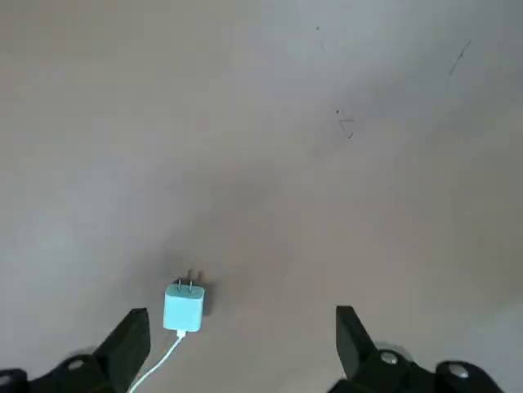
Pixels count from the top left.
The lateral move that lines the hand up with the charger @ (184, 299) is 79 mm to the left.
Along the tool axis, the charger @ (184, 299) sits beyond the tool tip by 184 mm.
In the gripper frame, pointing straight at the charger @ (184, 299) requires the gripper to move down.
